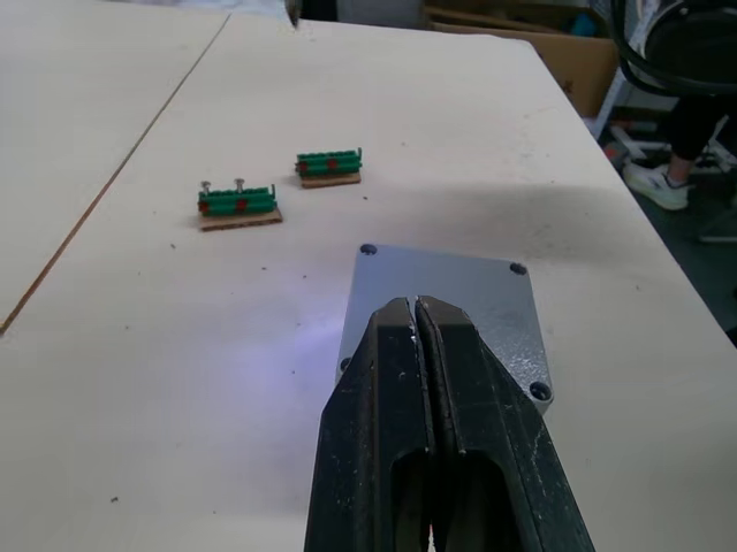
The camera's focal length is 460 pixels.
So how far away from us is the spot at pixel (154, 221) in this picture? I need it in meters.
0.283 m
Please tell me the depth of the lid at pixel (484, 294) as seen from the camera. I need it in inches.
7.3 in
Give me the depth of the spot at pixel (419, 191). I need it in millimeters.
334 mm
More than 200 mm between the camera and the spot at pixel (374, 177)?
yes
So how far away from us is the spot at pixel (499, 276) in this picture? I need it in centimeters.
19.4 cm
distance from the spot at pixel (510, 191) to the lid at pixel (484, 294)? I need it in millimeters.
186 mm
